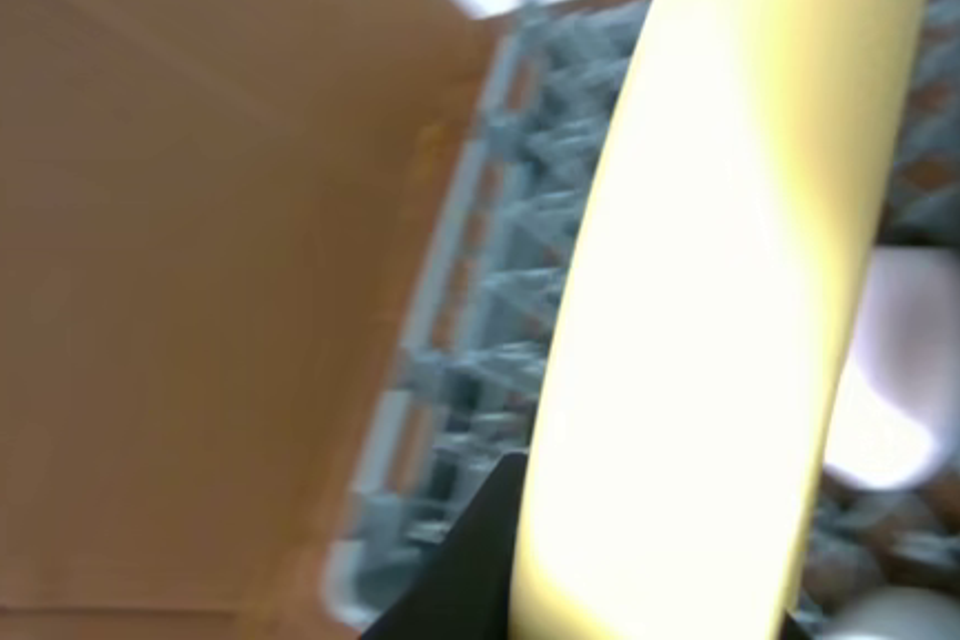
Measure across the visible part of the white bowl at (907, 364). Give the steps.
Real size: about 10.9 cm
Edges: (887, 488), (943, 251)
Size in the image = sqrt((943 - 887)^2 + (488 - 251)^2) = 244 px
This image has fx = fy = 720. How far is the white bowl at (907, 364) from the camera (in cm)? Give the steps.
Depth = focal length * real size / size in the image = 720 * 10.9 / 244 = 32.2 cm
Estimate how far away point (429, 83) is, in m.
0.737
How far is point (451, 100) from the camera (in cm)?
74.5
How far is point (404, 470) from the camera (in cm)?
47.4
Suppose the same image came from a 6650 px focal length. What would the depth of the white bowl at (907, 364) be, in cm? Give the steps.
Depth = focal length * real size / size in the image = 6650 * 10.9 / 244 = 297.1 cm
